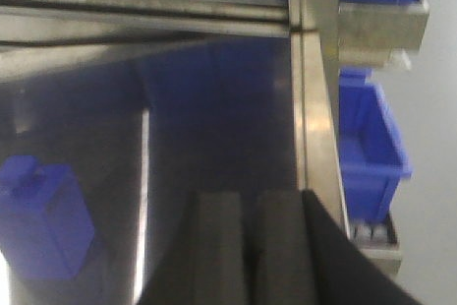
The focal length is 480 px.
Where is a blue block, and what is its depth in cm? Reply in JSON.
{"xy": [33, 213], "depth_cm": 30.2}
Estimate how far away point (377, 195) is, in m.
1.137
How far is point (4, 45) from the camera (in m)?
0.673
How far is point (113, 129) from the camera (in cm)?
48.9
